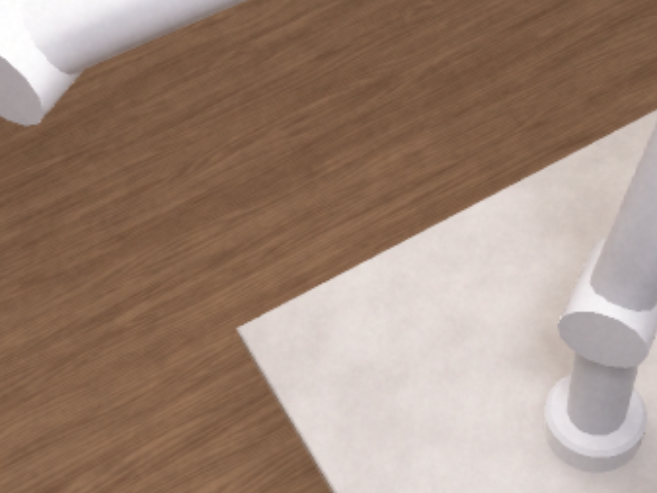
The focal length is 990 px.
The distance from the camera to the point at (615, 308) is 23.9 inches.
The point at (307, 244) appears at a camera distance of 75.5 inches.
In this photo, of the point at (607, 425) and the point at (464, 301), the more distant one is the point at (464, 301).
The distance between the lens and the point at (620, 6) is 86.9 inches.
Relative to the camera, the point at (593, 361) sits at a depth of 25.6 inches.
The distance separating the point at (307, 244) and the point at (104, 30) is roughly 57.0 inches.
